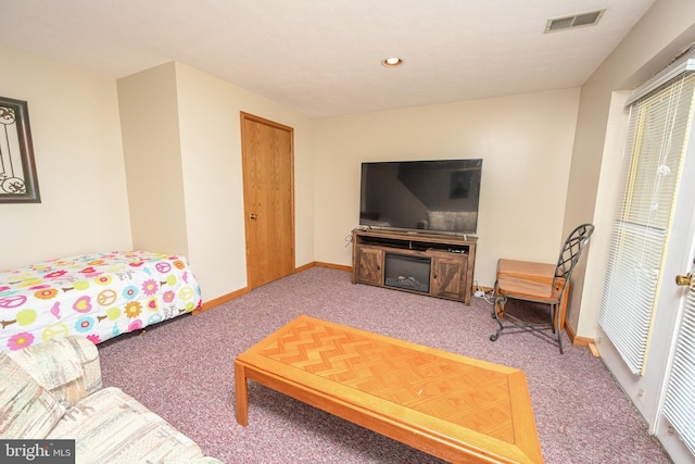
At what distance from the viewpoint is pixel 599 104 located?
233 centimetres

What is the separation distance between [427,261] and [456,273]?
355 mm

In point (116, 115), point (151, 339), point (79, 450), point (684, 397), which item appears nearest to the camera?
point (79, 450)

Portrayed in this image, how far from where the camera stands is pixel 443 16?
1777 millimetres

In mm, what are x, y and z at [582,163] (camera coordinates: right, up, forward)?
(2189, 637, 2617)

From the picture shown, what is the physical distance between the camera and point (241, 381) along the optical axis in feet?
4.75

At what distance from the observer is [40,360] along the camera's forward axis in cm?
109

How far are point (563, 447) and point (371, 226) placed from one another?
9.47 feet

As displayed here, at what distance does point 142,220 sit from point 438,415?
3.34m

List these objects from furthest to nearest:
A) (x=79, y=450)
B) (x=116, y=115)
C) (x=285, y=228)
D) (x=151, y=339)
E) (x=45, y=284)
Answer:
(x=285, y=228), (x=116, y=115), (x=151, y=339), (x=45, y=284), (x=79, y=450)

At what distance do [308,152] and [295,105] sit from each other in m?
0.77

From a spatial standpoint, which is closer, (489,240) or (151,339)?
(151,339)

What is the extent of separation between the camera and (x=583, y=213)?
2.47 metres

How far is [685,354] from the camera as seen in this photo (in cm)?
131

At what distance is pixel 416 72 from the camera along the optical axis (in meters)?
2.62

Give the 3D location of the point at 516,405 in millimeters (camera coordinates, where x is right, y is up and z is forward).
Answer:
(677, -697, 1127)

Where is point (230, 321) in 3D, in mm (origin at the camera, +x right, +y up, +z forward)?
(-1124, -857, 2705)

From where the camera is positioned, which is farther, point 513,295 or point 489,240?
point 489,240

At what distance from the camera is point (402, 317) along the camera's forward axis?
9.29ft

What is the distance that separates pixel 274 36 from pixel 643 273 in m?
2.86

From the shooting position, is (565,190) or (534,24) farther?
(565,190)

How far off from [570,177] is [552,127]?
58 cm

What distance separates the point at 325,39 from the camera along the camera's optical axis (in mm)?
2064
